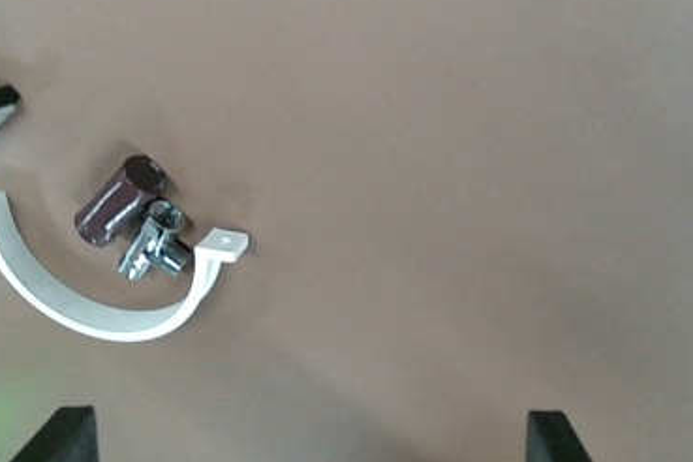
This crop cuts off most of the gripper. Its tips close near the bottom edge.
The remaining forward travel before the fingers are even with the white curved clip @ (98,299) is 34.3 centimetres.
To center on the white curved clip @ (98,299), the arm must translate left.
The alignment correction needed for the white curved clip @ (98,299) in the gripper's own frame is 17.2 centimetres to the left and 5.6 centimetres down.
